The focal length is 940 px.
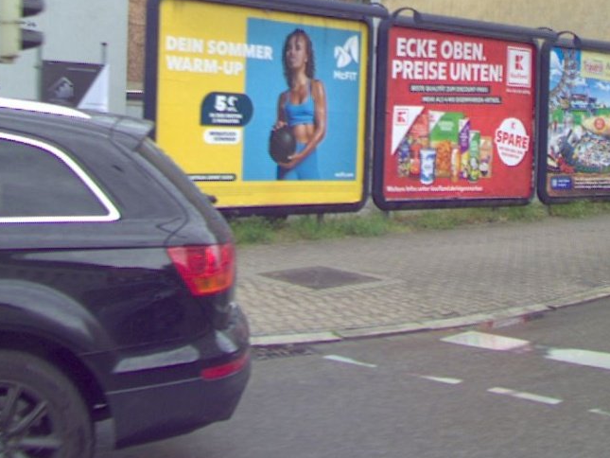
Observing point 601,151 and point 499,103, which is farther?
point 601,151

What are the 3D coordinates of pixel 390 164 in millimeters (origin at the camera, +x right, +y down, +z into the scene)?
(1264, -944, 14021)

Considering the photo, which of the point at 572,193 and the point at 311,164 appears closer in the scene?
the point at 311,164

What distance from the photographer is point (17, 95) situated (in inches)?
184

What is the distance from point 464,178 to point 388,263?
447 centimetres

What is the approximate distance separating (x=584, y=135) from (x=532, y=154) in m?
1.48

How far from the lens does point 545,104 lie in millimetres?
16196

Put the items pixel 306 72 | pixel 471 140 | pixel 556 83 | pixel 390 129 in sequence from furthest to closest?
1. pixel 556 83
2. pixel 471 140
3. pixel 390 129
4. pixel 306 72

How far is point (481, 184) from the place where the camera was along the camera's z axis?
50.4 ft

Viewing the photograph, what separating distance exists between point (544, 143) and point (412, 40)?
139 inches

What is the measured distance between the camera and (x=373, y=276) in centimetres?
1013

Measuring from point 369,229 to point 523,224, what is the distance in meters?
2.94

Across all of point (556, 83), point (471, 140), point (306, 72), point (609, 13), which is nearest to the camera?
point (306, 72)

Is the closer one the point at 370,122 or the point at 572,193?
the point at 370,122

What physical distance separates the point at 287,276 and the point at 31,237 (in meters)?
6.31

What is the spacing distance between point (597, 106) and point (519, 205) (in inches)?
103

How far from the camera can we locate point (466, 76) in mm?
14915

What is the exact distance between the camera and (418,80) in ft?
46.8

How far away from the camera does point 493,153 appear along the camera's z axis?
50.9ft

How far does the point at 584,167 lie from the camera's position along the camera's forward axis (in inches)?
672

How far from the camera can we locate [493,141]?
50.9 feet

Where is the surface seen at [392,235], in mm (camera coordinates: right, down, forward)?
(1234, 68, 13542)

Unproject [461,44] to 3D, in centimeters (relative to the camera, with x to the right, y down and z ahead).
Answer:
(249, -282, 1482)
